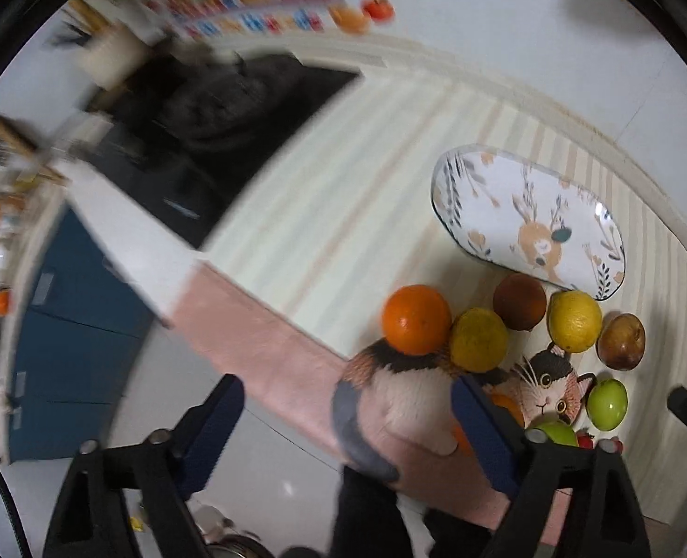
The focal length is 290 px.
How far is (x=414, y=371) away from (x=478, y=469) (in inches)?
5.02

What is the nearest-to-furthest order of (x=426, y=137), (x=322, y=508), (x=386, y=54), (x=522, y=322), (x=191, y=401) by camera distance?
(x=522, y=322), (x=426, y=137), (x=386, y=54), (x=322, y=508), (x=191, y=401)

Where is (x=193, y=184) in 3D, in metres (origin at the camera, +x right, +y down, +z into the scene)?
(-0.221, -0.143, 0.367)

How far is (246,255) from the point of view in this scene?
0.32 meters

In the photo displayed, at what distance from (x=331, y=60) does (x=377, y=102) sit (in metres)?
0.18

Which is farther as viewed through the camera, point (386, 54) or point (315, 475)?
point (315, 475)

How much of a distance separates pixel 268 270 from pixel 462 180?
0.810ft

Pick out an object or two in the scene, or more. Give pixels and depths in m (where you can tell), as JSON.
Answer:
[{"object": "blue cabinet", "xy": [65, 334]}, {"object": "cat-printed mat", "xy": [405, 390], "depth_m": 0.253}]

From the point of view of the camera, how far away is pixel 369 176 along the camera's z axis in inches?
13.07

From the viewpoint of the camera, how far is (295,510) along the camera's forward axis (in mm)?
848

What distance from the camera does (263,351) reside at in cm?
28.2

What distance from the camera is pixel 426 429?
23.7cm

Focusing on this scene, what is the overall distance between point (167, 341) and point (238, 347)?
1.13 meters

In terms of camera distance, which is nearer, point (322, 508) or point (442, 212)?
point (442, 212)

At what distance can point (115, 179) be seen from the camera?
0.42 m

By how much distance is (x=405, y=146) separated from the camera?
34.2cm

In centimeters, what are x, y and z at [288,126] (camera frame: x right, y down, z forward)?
(-8.1, -22.8, 37.8)

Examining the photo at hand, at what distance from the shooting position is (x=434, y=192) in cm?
28.3
